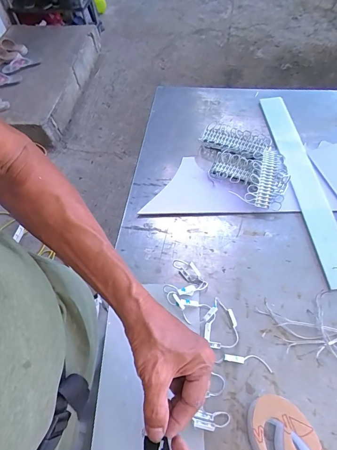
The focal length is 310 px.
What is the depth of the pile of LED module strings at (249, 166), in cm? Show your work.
Edges: (199, 139), (288, 183)
True size ≈ 19.2 cm
Size in the image = √((288 - 199)² + (183 - 139)²) = 99 px
Depth = focal length · true size / size in the image = 310 · 19.2 / 99 = 60.1 cm
